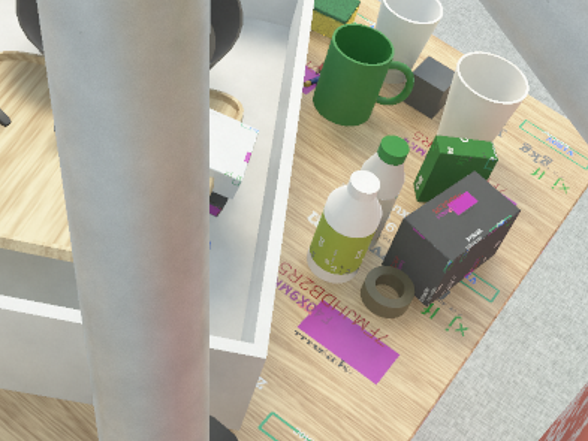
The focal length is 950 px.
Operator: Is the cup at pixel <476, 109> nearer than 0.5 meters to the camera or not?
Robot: no
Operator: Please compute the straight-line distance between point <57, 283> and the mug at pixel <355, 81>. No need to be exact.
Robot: 0.41 meters
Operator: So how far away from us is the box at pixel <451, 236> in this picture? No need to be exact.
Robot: 0.96 meters
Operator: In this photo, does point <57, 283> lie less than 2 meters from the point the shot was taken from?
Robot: yes
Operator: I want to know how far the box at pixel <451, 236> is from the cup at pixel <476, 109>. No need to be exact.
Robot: 0.20 meters
